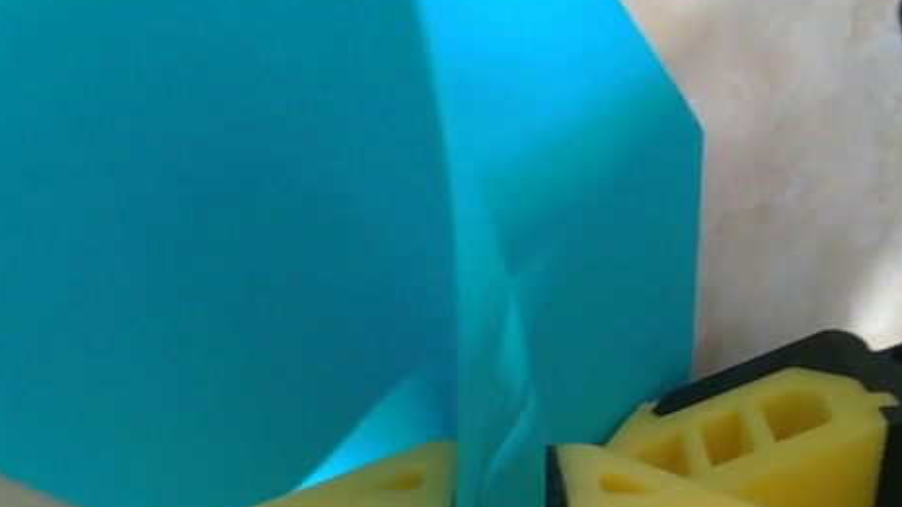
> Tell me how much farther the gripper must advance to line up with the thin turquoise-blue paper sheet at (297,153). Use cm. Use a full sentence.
To be level with the thin turquoise-blue paper sheet, the gripper must still advance 1.5 cm.
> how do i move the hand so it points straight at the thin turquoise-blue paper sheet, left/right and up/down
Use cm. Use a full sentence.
Pointing the fingers straight at the thin turquoise-blue paper sheet calls for a shift of 2.6 cm to the left and 3.7 cm up.
